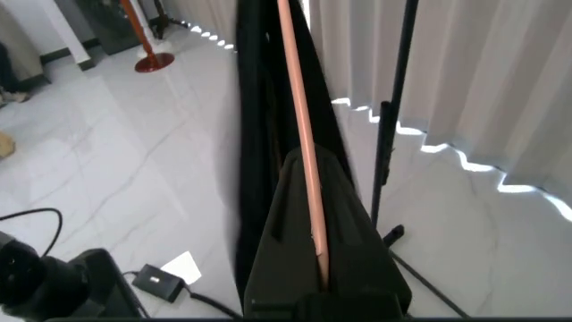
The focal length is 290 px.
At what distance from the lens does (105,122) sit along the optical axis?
2173 mm

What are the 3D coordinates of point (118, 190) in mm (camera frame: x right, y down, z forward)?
(-953, 158, 1640)

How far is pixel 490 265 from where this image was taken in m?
1.073

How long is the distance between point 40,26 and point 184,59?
1.674m

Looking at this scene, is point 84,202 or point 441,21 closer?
point 441,21

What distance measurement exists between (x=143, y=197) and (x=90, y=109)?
51.78 inches

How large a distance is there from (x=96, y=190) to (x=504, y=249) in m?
2.037

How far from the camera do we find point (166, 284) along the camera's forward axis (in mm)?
1133

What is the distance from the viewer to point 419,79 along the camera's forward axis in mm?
1332

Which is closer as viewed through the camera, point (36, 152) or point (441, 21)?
point (441, 21)

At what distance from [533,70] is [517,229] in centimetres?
61.4

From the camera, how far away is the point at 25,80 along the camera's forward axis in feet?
9.155

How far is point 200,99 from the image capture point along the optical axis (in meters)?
2.108

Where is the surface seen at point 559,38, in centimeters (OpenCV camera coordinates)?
(82.0, -37.2, 85.0)

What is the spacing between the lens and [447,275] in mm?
1081

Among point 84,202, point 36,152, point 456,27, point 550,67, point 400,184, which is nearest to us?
point 550,67

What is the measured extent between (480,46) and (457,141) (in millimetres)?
457

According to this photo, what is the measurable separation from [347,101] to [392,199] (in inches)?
28.96

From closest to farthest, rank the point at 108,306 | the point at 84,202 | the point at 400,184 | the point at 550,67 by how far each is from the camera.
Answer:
the point at 108,306
the point at 550,67
the point at 400,184
the point at 84,202

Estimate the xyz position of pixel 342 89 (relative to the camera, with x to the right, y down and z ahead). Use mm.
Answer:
(362, -451, 1795)

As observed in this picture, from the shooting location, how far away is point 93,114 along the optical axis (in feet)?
7.550

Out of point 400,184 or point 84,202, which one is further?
point 84,202

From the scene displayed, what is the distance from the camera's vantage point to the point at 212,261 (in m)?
1.229
